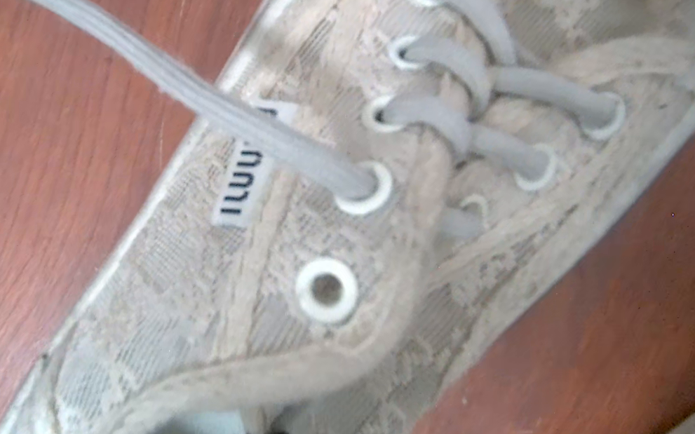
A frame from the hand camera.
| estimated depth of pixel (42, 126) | 13.1 cm |
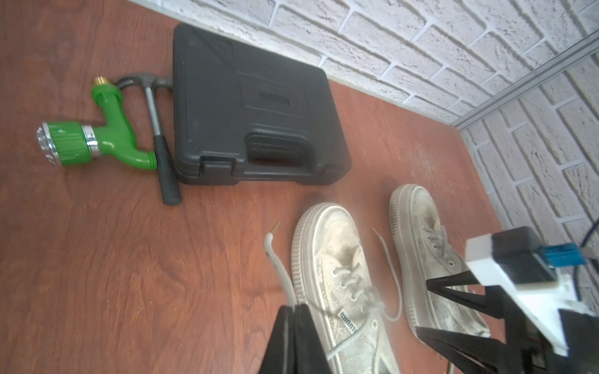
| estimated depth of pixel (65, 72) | 25.1 cm |
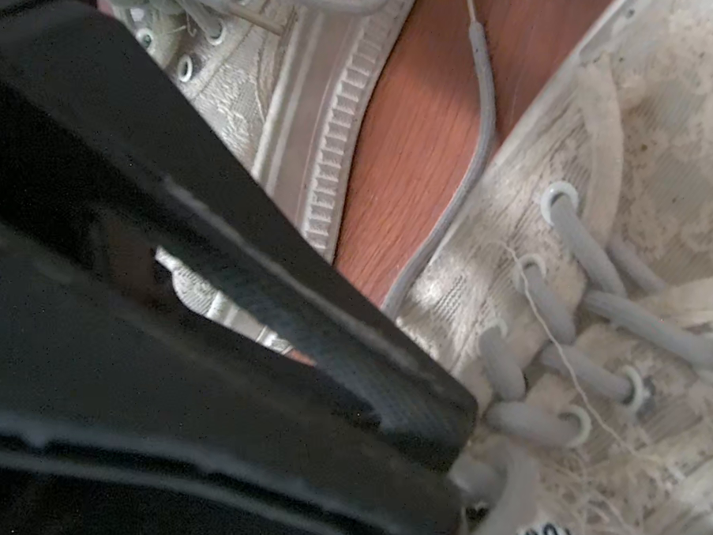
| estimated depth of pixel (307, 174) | 20.5 cm |
